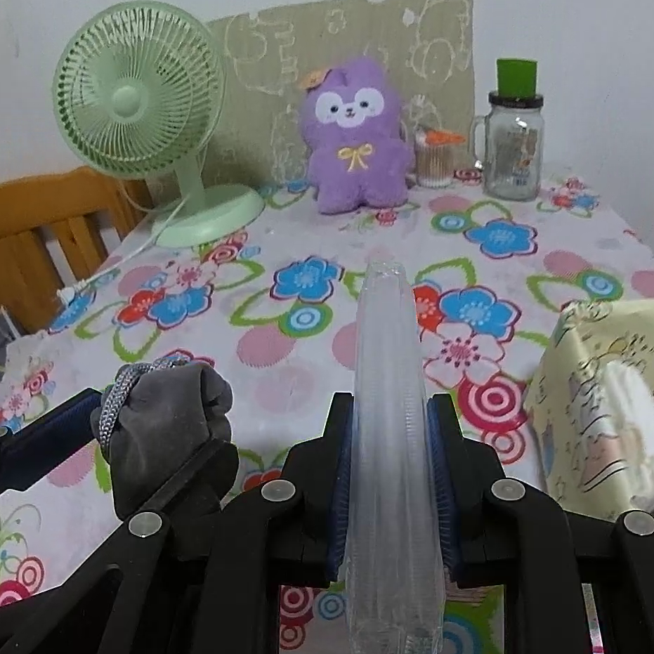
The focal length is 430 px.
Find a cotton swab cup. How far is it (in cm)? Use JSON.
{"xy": [435, 162], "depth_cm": 58.3}
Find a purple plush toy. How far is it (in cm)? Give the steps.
Location: (355, 133)
Edges: (305, 141), (400, 128)
Apparent span = sqrt((400 - 305)^2 + (141 - 128)^2) = 96 px
Physical span: about 12.7 cm
Depth = focal length * physical span / apparent span = 430 * 12.7 / 96 = 56.9 cm
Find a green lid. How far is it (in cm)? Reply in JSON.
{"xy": [518, 77], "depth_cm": 46.6}
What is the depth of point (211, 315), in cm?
39.9
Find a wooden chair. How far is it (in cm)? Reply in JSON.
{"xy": [20, 238], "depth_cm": 64.5}
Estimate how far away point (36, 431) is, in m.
0.10
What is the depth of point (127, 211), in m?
0.63
